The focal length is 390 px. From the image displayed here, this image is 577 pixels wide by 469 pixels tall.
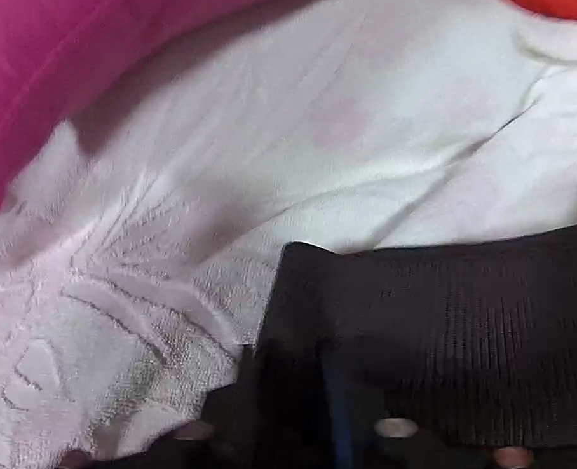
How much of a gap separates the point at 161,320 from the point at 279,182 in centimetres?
9.4

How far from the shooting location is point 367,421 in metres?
0.08

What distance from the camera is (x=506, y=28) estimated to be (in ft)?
0.81

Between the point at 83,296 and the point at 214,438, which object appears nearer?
the point at 214,438

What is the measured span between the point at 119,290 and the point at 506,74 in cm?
27.9

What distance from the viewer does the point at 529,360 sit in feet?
0.35

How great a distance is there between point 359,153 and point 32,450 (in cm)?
22.3

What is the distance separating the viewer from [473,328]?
12.3cm

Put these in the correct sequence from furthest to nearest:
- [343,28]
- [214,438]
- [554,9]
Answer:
[554,9], [343,28], [214,438]

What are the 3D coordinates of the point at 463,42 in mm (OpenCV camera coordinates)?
(118, -131, 223)

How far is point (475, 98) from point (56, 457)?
29.9 centimetres

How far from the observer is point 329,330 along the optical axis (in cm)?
14.2

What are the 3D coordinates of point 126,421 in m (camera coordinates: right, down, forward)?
(-0.064, 0.074, 0.133)

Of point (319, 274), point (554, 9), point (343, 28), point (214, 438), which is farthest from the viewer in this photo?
point (554, 9)

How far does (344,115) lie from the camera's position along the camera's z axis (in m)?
0.21

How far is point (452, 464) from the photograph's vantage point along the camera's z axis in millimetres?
63

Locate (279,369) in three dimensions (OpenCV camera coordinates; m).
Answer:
(-0.003, 0.045, 0.126)

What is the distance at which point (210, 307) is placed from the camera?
6.37 inches

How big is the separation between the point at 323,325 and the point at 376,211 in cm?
6.7

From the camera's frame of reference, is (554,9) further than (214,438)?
Yes

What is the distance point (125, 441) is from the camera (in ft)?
0.42

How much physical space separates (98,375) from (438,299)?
5.68 inches

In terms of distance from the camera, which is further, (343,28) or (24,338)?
(343,28)
